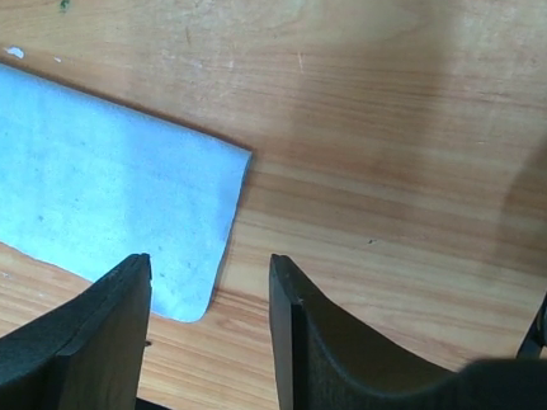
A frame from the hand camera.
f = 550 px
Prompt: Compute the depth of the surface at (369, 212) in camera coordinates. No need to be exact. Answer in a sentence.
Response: The estimated depth of the surface at (369, 212) from the camera is 167mm.

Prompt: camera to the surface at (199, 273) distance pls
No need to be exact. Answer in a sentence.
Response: From where the picture was taken, the surface at (199, 273) is about 190mm away.

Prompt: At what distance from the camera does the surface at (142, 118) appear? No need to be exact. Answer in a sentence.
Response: The scene depth at the surface at (142, 118) is 169mm.

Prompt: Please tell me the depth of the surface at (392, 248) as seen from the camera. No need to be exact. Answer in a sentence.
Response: The surface at (392, 248) is at a depth of 170mm.

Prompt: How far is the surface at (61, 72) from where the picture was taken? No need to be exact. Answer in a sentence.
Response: The surface at (61, 72) lies at roughly 169mm from the camera.

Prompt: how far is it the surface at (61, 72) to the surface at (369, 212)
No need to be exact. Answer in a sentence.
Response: Measured point to point, the surface at (61, 72) and the surface at (369, 212) are 106mm apart.

